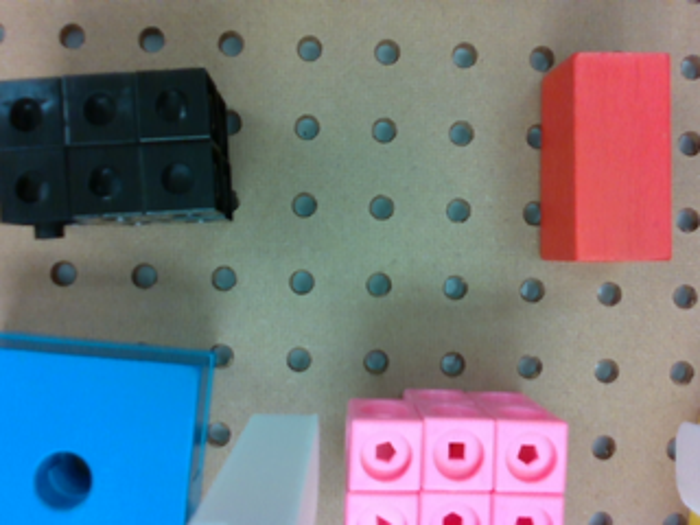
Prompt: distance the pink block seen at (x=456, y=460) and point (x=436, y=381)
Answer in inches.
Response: Close to 1.6 inches.

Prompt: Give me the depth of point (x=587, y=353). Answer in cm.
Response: Around 22.3 centimetres.

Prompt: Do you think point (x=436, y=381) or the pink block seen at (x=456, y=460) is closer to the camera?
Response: Going with the pink block seen at (x=456, y=460).

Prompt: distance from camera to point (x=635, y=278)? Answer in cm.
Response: The camera is 22.3 centimetres from point (x=635, y=278).

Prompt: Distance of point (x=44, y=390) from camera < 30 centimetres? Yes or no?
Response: Yes

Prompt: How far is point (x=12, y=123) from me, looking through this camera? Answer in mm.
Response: 178 millimetres.

